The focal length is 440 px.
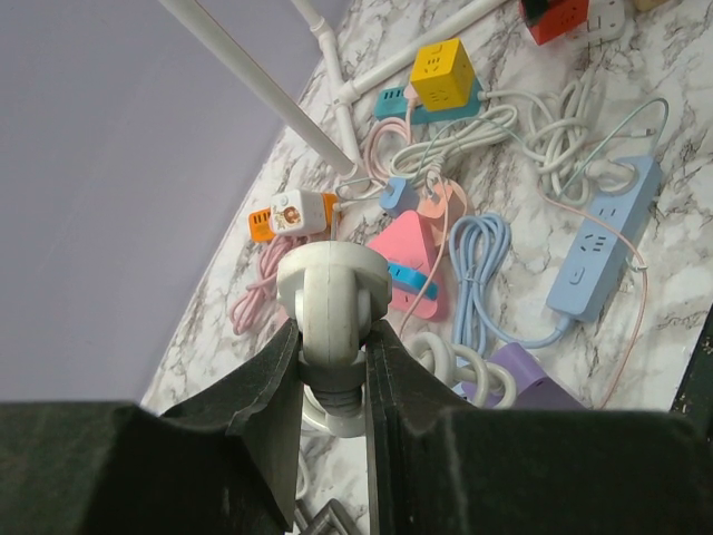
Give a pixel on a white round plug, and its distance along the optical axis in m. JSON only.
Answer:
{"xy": [331, 292], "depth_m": 0.115}

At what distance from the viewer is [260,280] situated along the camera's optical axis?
0.648 metres

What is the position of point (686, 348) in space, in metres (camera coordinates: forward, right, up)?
(0.383, 0.290, -0.067)

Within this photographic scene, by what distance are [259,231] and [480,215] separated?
35.9 centimetres

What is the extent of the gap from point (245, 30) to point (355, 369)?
783 mm

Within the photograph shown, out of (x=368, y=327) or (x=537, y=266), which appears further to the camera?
(x=537, y=266)

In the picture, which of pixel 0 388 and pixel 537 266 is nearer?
pixel 537 266

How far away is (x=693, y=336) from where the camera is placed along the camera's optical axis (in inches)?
15.08

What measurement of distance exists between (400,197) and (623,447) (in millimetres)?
509

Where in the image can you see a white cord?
(445, 363)

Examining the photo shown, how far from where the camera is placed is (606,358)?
41.3 cm

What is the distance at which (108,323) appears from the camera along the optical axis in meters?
0.714

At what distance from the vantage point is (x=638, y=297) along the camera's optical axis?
417mm

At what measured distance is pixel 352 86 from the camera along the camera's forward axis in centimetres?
72.6

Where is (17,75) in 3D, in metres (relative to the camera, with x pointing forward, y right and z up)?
(0.541, -0.429, 0.247)

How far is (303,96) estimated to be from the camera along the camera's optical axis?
84.5 cm

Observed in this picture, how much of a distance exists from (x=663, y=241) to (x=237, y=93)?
26.79 inches

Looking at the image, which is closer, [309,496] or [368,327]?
[368,327]

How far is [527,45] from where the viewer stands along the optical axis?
0.594 metres
